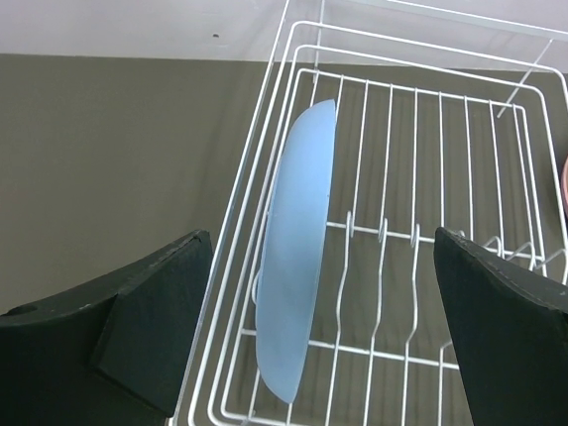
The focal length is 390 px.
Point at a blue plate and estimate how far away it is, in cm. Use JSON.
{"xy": [293, 258], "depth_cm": 18.6}
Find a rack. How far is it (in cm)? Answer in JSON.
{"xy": [442, 31], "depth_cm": 45.5}
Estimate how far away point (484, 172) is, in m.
0.438
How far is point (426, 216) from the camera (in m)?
0.407
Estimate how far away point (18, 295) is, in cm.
33.5
